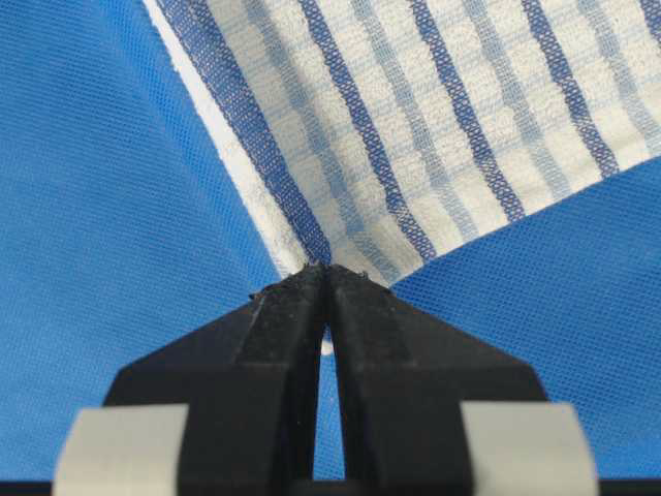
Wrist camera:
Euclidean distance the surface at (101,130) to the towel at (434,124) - 8.7 centimetres
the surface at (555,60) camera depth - 17.1 centimetres
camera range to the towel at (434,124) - 17.4 centimetres
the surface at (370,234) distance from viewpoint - 17.9 centimetres
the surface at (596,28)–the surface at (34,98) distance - 14.4 centimetres
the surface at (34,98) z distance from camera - 17.7 centimetres
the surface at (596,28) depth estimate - 16.2 centimetres
